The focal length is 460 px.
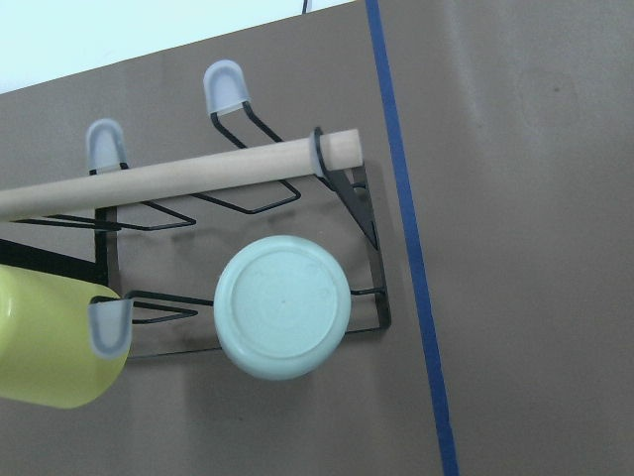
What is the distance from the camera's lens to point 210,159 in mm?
171

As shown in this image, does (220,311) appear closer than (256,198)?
Yes

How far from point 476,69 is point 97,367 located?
0.32 metres

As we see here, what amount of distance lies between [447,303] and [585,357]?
0.292 feet

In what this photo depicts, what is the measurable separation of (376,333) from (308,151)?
19.2 cm

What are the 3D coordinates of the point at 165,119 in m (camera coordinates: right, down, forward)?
(-0.131, -0.104, 0.398)

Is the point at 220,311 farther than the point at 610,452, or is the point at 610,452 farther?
the point at 610,452

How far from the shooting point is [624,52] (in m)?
0.31

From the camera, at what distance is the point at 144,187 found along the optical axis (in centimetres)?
17.6

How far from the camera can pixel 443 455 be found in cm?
29.8

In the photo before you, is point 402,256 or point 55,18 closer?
point 402,256

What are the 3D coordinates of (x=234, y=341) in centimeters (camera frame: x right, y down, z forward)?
(-3.1, 3.8, 17.3)

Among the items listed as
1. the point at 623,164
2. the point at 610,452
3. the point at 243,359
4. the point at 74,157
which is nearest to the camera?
the point at 243,359

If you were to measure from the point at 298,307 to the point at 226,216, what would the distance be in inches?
8.12

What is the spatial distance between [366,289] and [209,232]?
13.3 centimetres

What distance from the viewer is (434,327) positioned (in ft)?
1.03

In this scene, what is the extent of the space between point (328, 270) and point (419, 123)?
20.3cm

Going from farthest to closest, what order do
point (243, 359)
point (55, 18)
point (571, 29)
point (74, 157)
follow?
point (55, 18), point (74, 157), point (571, 29), point (243, 359)

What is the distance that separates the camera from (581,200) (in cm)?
30.3

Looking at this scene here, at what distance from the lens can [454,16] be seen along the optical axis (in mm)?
347

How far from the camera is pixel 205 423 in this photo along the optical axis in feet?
1.12

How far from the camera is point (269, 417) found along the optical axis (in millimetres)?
331

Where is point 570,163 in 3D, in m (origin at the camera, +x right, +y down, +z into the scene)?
(0.170, -0.052, 0.309)
